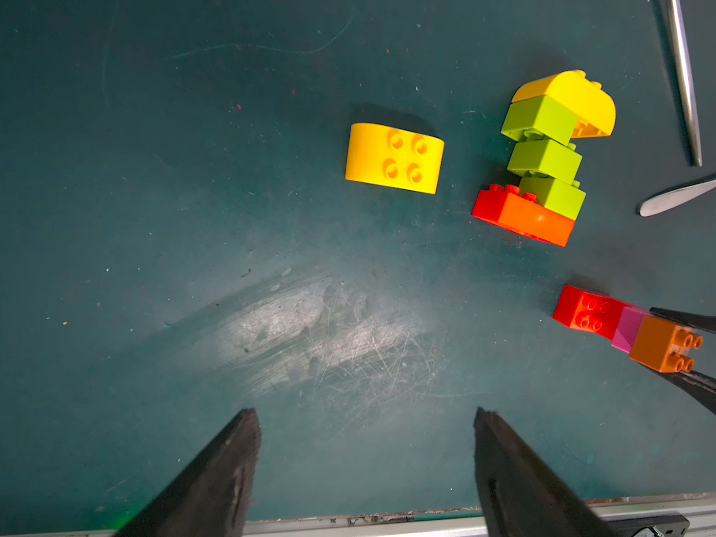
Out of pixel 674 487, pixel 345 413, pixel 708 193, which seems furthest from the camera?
pixel 674 487

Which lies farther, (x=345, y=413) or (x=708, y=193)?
(x=708, y=193)

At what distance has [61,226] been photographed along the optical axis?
166 mm

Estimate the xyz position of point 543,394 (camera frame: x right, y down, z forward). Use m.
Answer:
(0.185, 0.117, 0.295)

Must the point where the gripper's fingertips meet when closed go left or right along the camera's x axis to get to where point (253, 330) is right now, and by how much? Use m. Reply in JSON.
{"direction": "left", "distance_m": 0.074}

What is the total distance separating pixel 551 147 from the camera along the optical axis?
0.627 feet

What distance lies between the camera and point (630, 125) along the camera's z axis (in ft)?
0.787

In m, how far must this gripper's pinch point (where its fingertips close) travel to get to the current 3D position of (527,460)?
0.044

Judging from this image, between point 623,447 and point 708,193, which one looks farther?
point 623,447

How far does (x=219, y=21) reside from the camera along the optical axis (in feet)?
0.518

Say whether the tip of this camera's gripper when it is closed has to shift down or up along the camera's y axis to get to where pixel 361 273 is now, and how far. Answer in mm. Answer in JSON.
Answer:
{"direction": "up", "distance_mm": 45}

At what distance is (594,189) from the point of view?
24.8cm

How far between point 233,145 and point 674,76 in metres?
0.354

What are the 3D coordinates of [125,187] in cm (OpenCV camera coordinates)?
(-12.7, -4.1, 16.8)

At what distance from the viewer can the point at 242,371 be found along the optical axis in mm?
212

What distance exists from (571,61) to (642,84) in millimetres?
77

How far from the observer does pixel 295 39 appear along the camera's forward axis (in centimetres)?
16.8

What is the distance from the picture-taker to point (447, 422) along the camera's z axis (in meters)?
0.273

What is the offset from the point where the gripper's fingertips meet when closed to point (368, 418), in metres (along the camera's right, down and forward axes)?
(0.005, 0.067, 0.153)

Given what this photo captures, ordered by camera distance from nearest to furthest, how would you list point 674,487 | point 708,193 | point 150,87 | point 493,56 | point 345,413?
1. point 150,87
2. point 493,56
3. point 345,413
4. point 708,193
5. point 674,487

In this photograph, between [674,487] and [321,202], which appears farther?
[674,487]

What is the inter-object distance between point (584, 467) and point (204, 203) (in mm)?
464

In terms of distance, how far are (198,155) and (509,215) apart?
195mm

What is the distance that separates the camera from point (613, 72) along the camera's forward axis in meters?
0.223

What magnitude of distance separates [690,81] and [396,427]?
36.6 centimetres

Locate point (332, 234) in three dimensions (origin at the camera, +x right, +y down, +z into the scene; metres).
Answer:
(-0.017, -0.022, 0.202)

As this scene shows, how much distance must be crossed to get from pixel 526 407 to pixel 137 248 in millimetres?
343
